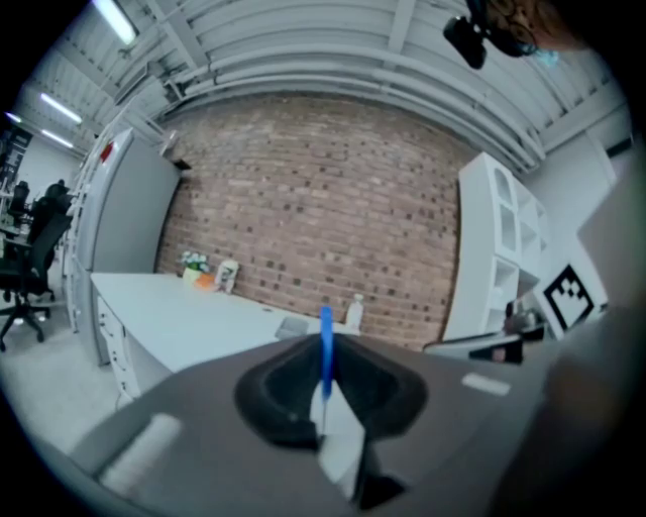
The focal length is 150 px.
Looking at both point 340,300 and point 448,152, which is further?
point 448,152

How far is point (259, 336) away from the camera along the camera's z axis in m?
0.458

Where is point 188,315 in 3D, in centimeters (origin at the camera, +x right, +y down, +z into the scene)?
(-47.9, 20.3, 41.5)

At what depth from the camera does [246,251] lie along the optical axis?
2.790 feet

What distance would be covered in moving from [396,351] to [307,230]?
81.7 centimetres

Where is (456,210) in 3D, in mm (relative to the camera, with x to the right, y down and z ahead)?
(933, -337, 842)

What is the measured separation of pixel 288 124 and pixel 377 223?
39.44 inches

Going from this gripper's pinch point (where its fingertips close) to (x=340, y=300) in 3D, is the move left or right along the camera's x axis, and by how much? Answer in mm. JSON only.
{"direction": "right", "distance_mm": 85}

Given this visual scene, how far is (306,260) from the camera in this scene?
836 millimetres

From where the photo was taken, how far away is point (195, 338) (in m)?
0.321

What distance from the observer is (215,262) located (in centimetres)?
85.4

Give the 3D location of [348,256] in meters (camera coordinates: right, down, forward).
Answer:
(0.138, -0.008, 0.831)

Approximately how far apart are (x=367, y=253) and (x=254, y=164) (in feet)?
3.138

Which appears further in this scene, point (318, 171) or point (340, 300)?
point (318, 171)

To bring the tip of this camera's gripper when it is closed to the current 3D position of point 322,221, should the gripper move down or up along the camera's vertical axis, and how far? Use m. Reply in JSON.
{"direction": "up", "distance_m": 0.263}

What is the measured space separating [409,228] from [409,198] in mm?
203

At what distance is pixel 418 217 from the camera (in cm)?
84.2

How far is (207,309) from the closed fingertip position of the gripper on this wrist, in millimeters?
655

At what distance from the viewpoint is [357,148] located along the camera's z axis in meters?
0.887

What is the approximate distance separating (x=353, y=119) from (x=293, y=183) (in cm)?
72.8

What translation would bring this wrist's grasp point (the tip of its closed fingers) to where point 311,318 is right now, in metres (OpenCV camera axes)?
(-0.073, 0.266, 0.664)

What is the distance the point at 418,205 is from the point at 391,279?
50.6 centimetres

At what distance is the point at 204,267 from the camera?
787 millimetres

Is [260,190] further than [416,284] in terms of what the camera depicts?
Yes

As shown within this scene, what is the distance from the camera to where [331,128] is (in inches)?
35.69
